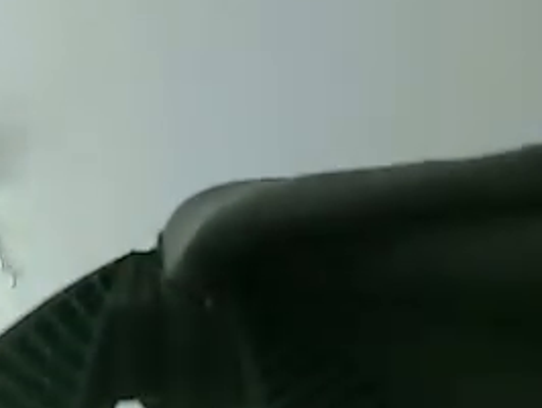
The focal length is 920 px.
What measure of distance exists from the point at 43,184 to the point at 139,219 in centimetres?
6.9

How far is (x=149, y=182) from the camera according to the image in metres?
0.603

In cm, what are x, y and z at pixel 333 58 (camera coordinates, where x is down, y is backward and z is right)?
(-8.9, -55.6, 3.8)

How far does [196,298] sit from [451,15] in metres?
0.448

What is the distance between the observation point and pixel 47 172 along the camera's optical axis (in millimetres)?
610

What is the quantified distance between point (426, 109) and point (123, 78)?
0.191 meters

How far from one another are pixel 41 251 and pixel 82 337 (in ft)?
1.769

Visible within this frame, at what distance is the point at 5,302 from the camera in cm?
65.4

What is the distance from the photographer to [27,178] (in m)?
0.614

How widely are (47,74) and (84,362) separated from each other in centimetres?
50.1

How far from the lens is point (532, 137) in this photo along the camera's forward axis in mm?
559

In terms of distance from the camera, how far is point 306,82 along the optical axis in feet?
1.850

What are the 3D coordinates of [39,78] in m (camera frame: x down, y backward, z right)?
(-0.081, -0.584, -0.150)

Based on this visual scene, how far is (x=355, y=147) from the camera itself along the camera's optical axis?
576 millimetres

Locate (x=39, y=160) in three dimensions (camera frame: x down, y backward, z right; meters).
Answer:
(-0.029, -0.607, -0.154)

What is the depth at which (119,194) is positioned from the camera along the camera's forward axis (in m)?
0.609

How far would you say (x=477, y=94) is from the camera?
0.554m
